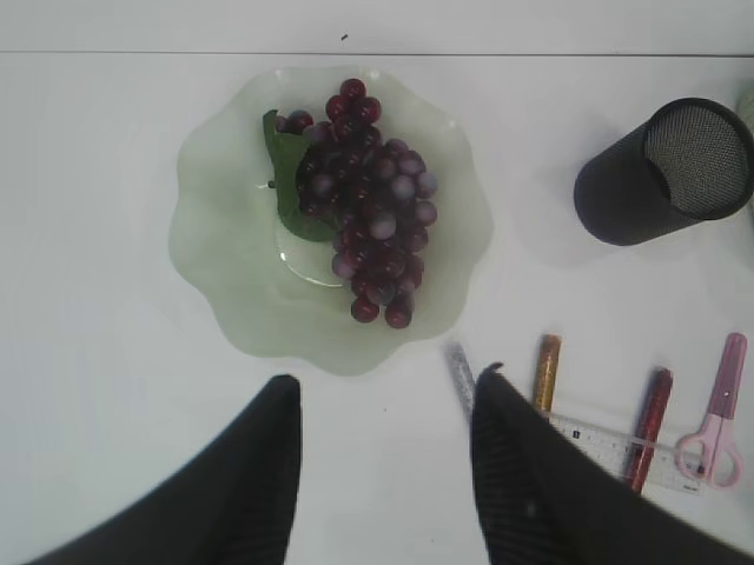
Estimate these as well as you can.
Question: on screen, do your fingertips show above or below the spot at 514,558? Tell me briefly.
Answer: In the image, the fingertips are above the spot at 514,558.

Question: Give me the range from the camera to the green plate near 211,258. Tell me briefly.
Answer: Roughly 39.8 cm.

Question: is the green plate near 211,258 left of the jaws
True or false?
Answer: True

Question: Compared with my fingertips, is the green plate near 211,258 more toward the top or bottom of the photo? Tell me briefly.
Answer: The green plate near 211,258 is closer to the top edge than the fingertips.

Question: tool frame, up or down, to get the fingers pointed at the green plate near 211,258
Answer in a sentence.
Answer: Move the gripper down.

